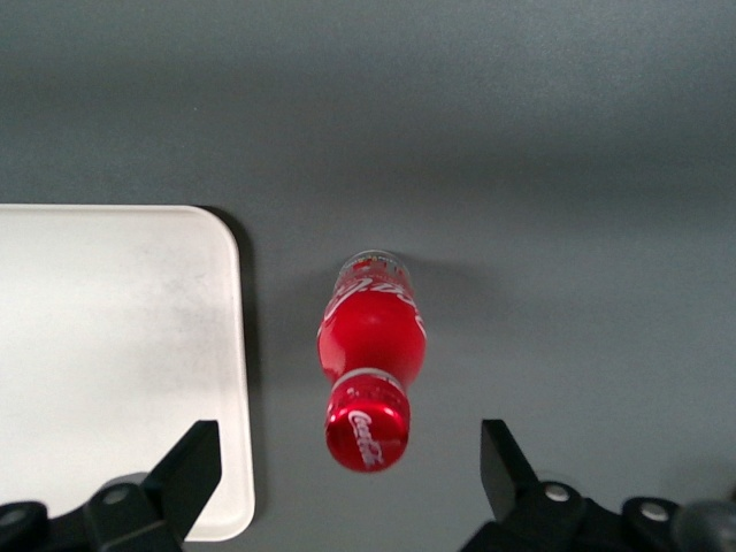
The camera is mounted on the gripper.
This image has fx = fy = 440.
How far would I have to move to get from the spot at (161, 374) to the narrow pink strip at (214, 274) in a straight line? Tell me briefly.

I don't see the narrow pink strip anywhere in the frame.

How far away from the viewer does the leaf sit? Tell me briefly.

I can't tell, because I don't see any leaf.

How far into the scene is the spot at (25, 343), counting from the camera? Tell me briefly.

The camera is 32 cm from the spot at (25, 343).

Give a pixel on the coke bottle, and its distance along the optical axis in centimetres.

(373, 344), 17 cm

